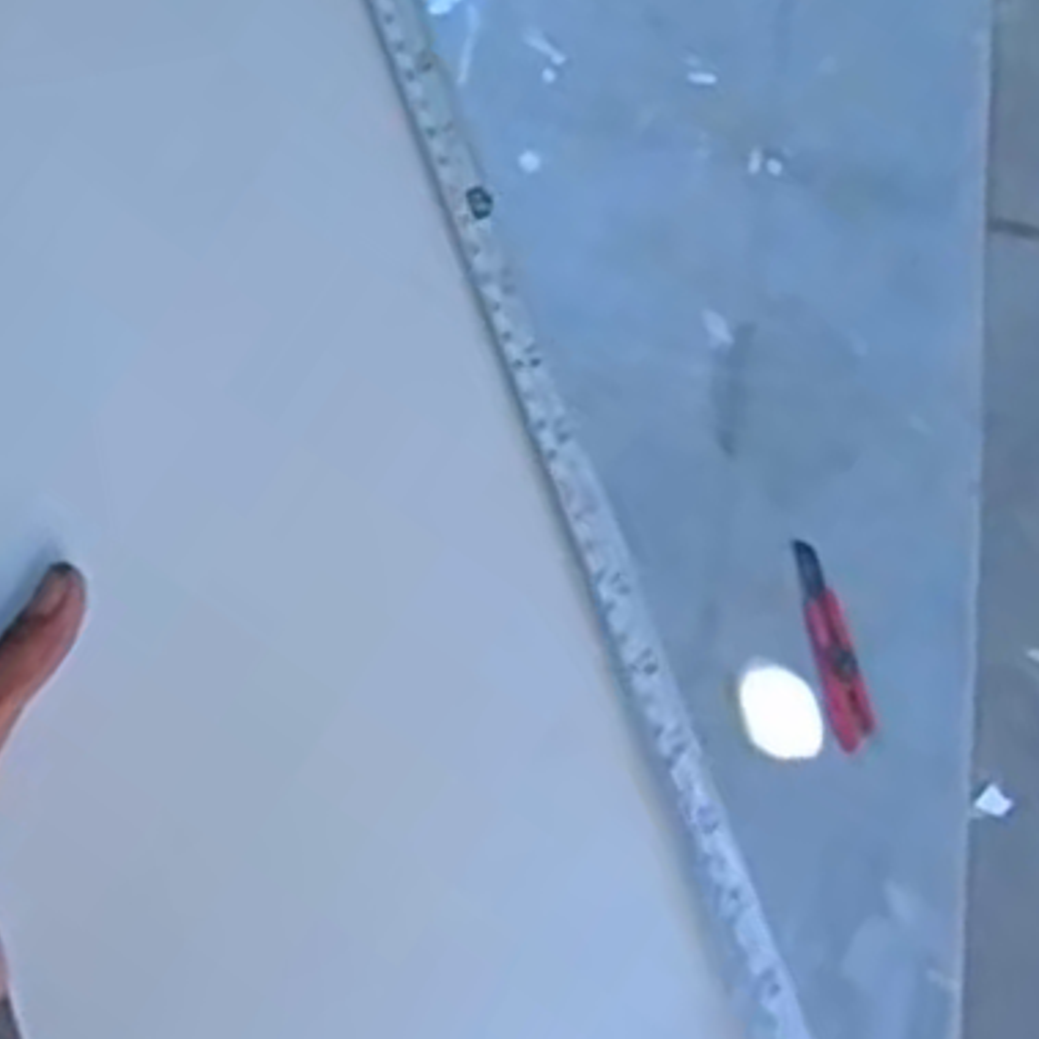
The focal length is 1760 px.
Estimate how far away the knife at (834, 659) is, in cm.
142.8
